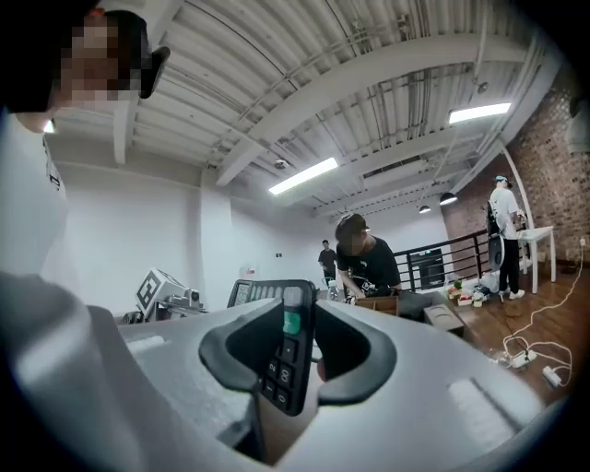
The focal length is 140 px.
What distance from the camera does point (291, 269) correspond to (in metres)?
3.577

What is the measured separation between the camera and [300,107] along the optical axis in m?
1.147

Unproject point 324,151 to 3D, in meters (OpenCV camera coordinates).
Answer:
(0.473, -1.451, 2.312)

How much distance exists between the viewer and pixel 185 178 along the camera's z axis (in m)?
1.859

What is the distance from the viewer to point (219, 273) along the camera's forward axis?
1.928m

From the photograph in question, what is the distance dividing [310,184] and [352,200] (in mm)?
1848

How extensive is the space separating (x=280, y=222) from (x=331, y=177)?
1702mm

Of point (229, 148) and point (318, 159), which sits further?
point (318, 159)

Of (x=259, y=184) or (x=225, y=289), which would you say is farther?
(x=259, y=184)

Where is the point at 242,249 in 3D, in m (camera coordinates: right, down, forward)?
(-1.088, 0.356, 2.632)

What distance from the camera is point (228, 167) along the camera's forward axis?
6.170ft

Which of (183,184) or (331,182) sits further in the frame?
(331,182)

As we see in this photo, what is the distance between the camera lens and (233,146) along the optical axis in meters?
1.851

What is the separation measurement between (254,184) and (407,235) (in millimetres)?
5613

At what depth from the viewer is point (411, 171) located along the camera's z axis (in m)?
2.545

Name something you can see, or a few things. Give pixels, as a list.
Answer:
- calculator (287, 346)

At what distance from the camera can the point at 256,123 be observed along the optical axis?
60.23 inches

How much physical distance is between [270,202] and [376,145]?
265.6 cm
